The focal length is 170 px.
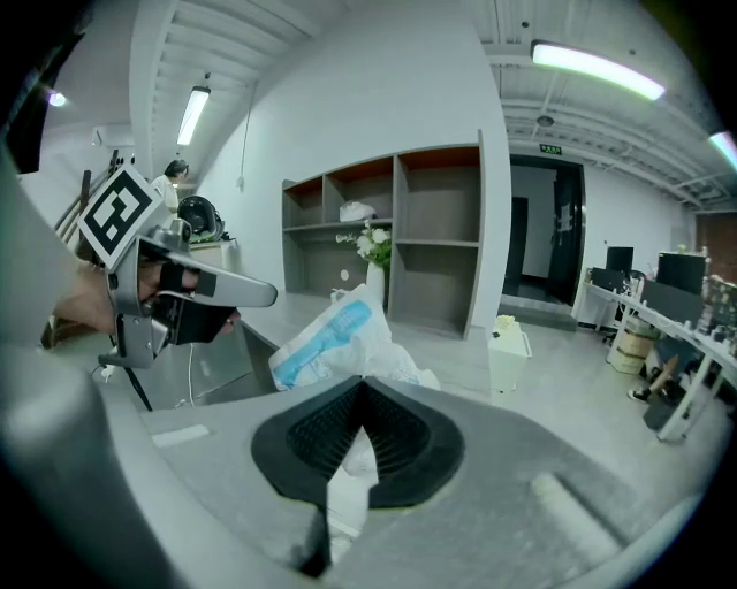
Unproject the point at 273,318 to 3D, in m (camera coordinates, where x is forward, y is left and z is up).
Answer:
(0.590, 0.337, -0.092)

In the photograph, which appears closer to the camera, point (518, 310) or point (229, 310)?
point (229, 310)

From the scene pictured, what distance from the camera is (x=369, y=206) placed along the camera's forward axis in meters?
0.602

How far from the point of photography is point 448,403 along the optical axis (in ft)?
0.217

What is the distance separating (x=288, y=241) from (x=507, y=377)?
1353 millimetres

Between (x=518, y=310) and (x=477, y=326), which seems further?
(x=518, y=310)

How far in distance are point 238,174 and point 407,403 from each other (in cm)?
214.5

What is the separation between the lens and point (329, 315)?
0.442ft

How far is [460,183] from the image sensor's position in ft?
1.537

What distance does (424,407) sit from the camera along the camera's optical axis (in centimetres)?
6.5

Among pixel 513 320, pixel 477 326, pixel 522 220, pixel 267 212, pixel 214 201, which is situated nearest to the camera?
pixel 477 326

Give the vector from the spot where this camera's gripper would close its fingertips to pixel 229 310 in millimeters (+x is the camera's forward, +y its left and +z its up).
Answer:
(33, 121, 37)

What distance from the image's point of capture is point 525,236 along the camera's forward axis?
8.770ft

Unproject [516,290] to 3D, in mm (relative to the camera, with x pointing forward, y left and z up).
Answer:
(2639, -2776, 43)

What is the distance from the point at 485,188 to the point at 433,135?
0.309 meters

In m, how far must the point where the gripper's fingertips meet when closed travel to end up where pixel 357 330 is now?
0.035

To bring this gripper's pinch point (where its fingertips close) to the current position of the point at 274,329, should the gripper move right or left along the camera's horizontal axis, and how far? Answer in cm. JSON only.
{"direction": "left", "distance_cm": 28.1}

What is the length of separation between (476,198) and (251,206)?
1.557m

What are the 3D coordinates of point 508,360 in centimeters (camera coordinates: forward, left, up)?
(68.8, -70.1, -33.5)

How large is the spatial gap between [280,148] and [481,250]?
51.82 inches

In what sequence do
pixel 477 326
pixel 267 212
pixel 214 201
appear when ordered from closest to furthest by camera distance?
pixel 477 326 → pixel 267 212 → pixel 214 201

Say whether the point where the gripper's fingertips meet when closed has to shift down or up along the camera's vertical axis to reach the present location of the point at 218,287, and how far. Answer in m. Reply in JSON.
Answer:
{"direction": "up", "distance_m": 0.058}

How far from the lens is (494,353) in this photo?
72.1cm

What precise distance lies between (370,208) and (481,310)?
1.744 ft

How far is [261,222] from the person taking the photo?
3.774ft

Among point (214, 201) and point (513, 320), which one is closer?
point (513, 320)

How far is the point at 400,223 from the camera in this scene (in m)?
0.529
